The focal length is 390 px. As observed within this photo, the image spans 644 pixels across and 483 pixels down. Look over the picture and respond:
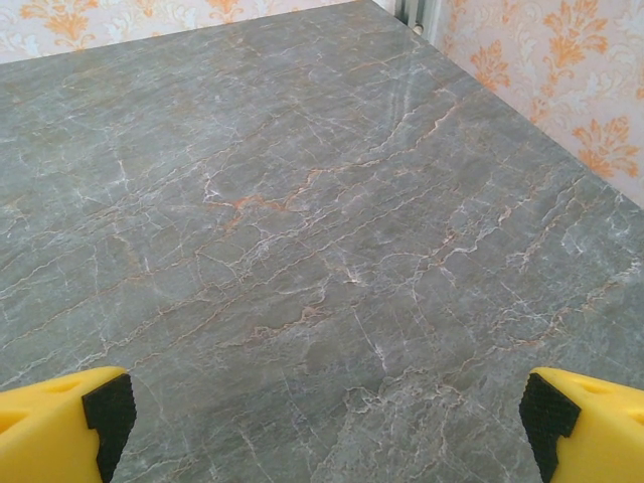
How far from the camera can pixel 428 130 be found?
0.886 feet

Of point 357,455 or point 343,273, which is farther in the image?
point 343,273

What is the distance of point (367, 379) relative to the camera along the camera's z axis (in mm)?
161

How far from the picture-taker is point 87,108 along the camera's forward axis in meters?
0.300

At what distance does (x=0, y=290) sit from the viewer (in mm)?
193

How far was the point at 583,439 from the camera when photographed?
0.072 metres

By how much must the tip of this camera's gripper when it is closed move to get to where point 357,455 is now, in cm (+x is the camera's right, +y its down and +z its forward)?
(1.1, 4.4, 4.9)

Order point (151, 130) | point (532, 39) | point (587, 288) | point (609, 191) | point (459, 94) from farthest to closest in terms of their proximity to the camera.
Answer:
1. point (532, 39)
2. point (459, 94)
3. point (151, 130)
4. point (609, 191)
5. point (587, 288)

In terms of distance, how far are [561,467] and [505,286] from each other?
117 mm

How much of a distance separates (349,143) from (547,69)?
0.630 ft

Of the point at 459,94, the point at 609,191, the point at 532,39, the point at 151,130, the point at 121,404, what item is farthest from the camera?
the point at 532,39

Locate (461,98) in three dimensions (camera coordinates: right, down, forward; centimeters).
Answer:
(10.2, -10.6, 29.5)

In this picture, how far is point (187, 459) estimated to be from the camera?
143 mm

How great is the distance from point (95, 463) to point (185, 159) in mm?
206

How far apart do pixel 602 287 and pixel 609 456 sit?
0.147 meters

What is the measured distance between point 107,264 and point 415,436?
0.551ft

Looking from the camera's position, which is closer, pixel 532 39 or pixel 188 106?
pixel 188 106

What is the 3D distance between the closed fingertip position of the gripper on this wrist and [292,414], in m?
0.069

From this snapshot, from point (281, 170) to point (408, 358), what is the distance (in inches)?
5.43

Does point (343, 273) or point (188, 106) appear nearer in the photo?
point (343, 273)

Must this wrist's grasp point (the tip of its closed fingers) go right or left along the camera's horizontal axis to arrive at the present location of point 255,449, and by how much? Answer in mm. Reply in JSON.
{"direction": "left", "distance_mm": 27}

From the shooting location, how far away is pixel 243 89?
0.312m

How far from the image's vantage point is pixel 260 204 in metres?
0.227

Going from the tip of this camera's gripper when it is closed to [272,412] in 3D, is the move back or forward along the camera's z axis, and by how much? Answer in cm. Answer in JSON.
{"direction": "forward", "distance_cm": 6.0}

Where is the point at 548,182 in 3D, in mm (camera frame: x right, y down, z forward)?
(133, -33, 233)

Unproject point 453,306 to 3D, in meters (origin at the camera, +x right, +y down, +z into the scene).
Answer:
(0.059, 0.031, 0.181)

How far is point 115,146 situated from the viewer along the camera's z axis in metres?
0.267
